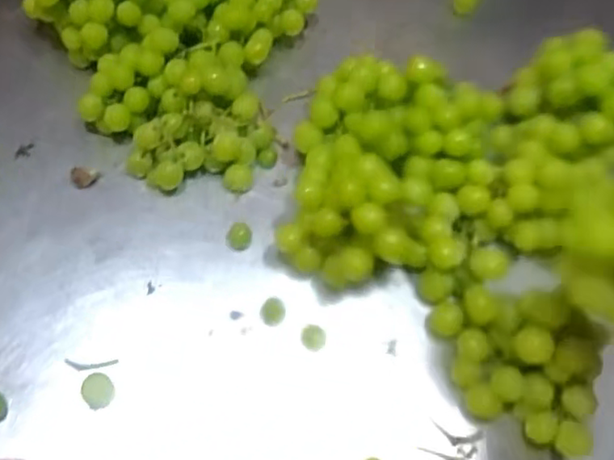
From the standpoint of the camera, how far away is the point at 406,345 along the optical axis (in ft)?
1.792

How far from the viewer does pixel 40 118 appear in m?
0.600

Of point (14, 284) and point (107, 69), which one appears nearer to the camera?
point (14, 284)

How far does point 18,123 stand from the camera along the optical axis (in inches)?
23.35

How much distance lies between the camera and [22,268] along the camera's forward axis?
1.762 feet

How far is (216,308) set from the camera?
545mm

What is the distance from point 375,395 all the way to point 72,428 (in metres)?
0.240

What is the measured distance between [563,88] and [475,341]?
24.3cm

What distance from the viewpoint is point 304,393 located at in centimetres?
53.3

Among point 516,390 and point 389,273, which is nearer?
point 516,390

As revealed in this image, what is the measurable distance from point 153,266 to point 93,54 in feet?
0.747

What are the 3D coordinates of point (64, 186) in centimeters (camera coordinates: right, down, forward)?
(-22.5, -4.1, 57.6)

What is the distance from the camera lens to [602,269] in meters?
0.387

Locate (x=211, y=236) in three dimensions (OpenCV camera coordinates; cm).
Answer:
(-8.7, 0.5, 57.5)

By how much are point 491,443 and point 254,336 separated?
19.9 cm

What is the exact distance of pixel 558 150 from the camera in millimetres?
576

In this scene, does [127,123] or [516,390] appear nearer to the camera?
[516,390]

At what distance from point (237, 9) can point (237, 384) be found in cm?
35.3

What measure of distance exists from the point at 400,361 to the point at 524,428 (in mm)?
102

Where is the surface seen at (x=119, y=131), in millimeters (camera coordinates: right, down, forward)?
(-178, -93, 589)

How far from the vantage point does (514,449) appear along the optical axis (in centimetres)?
51.8
